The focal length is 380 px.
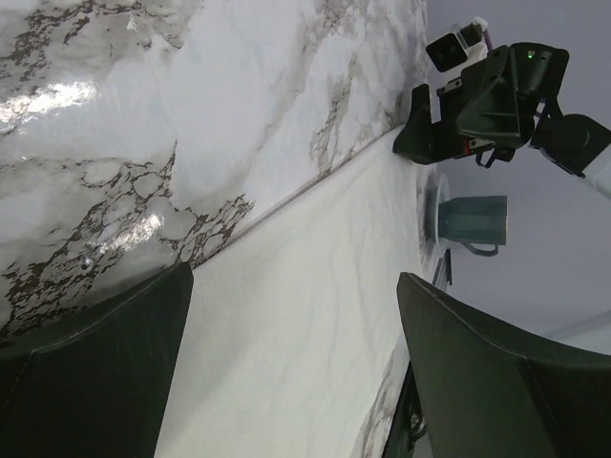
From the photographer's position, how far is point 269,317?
217 millimetres

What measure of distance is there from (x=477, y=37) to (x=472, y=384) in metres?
0.471

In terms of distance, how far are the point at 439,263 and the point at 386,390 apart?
1.268 feet

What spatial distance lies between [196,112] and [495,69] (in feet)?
1.120

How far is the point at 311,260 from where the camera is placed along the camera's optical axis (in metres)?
0.262

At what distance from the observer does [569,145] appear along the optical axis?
0.431 meters

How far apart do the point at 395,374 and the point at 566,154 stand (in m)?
0.340

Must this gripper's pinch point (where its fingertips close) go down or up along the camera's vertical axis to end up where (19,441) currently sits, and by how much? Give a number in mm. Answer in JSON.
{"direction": "down", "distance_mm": 18}

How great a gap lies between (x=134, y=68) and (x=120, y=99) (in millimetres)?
14

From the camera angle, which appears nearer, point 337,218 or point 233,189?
point 233,189

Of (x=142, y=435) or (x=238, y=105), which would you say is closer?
(x=142, y=435)

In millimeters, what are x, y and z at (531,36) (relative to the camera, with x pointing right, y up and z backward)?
(348, 307, -576)

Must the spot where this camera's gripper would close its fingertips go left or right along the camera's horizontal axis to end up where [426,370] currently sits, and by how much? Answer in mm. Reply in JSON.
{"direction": "right", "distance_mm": 43}

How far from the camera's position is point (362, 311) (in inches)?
14.02

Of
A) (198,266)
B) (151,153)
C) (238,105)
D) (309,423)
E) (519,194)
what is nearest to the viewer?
(151,153)

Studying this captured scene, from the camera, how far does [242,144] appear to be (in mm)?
191

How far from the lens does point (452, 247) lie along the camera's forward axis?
81.5cm

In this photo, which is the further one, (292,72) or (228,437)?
(292,72)

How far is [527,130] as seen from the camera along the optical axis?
1.462 feet

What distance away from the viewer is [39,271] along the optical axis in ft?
0.357

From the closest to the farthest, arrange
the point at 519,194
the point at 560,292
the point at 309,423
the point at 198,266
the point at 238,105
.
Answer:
1. the point at 198,266
2. the point at 238,105
3. the point at 309,423
4. the point at 519,194
5. the point at 560,292

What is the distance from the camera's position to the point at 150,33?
14.0 centimetres

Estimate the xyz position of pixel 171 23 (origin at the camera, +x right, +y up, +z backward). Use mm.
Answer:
(-55, 84, -148)

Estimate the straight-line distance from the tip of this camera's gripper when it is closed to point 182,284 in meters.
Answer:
0.043

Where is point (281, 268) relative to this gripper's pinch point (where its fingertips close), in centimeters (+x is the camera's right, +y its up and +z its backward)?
(-1.0, -0.2, -7.7)

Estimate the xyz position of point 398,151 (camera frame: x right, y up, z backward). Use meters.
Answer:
(0.103, 0.094, -0.425)

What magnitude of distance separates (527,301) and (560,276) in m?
0.093
